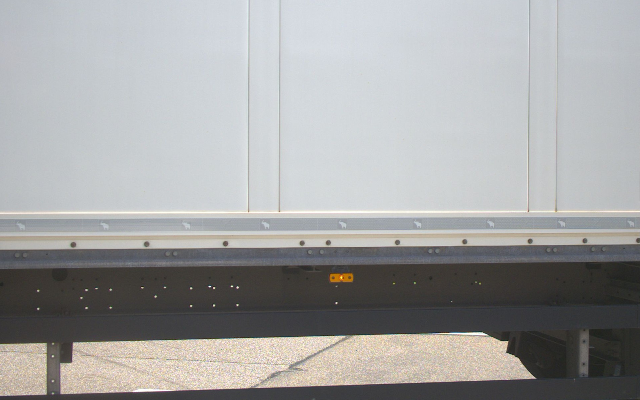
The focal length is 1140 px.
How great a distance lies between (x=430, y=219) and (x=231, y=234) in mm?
996

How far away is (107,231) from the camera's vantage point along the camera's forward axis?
14.9ft

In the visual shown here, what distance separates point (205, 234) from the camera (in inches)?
181

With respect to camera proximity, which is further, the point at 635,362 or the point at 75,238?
the point at 635,362

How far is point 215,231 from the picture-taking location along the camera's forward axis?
4.64m

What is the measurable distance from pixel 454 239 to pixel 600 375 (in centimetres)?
281

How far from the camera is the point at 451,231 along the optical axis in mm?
4797

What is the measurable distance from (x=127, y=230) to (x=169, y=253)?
362 millimetres

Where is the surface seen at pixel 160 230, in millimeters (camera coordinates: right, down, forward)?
(-631, 140, 4592)

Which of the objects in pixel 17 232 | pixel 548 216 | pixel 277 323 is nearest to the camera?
pixel 17 232

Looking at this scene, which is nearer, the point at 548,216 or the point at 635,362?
the point at 548,216

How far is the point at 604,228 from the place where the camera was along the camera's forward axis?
4906mm

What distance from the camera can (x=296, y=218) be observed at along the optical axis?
4.99 meters

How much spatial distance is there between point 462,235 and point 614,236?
2.19 ft

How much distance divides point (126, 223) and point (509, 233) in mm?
1630

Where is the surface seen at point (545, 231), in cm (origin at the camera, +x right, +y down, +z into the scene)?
(97, 15, 486)

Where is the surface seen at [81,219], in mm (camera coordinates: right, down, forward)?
(-999, 99, 4821)

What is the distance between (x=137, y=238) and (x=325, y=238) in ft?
2.51

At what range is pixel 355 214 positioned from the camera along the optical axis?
5.07 m

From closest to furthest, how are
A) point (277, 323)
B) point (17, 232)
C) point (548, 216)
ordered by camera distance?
point (17, 232), point (548, 216), point (277, 323)

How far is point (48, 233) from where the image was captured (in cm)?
451

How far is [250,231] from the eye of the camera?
466cm
